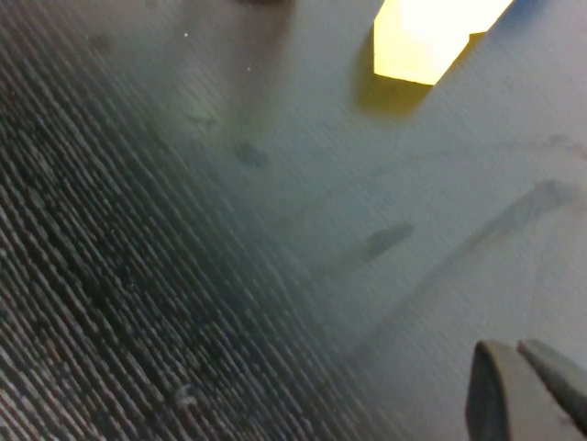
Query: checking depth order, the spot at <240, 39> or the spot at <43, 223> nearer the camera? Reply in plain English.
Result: Weighing the spot at <240, 39> against the spot at <43, 223> for camera distance, the nearer is the spot at <43, 223>.
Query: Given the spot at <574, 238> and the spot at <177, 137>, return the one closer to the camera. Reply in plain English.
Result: Between the spot at <574, 238> and the spot at <177, 137>, the one that comes first in depth is the spot at <177, 137>.
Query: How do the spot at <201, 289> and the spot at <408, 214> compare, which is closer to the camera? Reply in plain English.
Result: From the camera's viewpoint, the closer of the spot at <201, 289> and the spot at <408, 214> is the spot at <201, 289>.
